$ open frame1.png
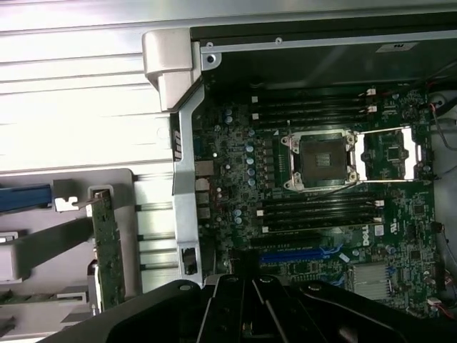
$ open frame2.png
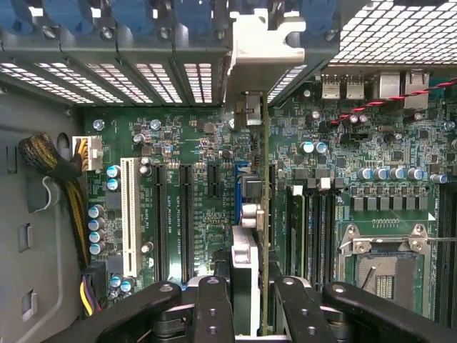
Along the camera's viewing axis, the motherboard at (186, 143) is 211 mm out.
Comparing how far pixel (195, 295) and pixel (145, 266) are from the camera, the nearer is pixel (195, 295).
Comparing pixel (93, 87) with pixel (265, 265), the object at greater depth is pixel (93, 87).
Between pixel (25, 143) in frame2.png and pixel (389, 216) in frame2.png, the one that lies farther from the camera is pixel (389, 216) in frame2.png.
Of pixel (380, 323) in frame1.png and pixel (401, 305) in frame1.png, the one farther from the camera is pixel (401, 305) in frame1.png.
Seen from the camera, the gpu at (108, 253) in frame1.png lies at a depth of 310 mm.
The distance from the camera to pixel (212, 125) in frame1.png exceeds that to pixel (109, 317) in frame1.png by 269 mm.
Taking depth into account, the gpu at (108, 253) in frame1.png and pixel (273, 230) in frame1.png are 189 mm apart.
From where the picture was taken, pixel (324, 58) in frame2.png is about 112 mm away.
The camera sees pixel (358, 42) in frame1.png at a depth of 203 mm.
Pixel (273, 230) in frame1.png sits 331 mm from the camera.
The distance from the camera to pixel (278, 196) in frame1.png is 354 mm.
